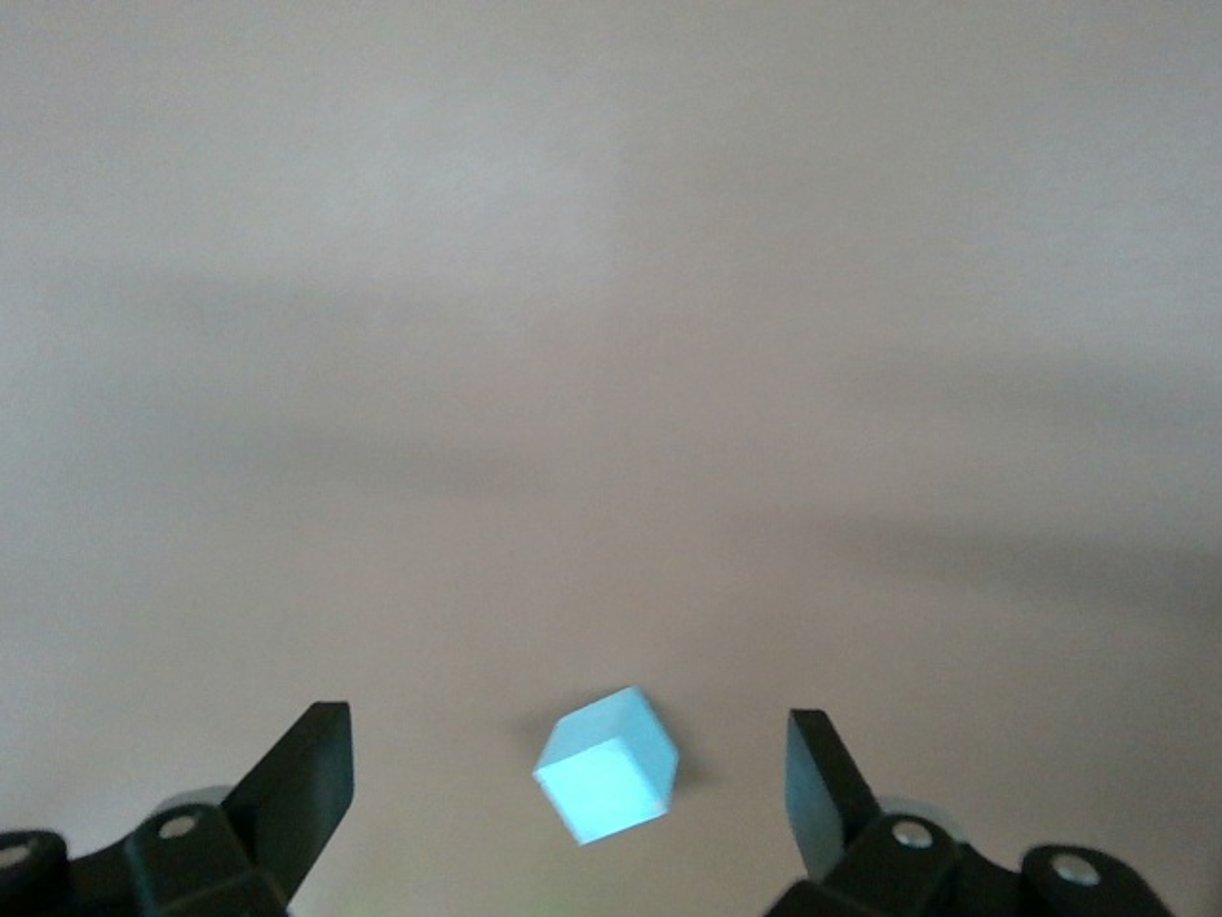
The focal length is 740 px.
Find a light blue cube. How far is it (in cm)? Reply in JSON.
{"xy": [606, 767], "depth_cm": 44.5}
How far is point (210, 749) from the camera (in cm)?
57.5
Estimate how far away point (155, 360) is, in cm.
49.7
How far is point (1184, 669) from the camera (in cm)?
42.4
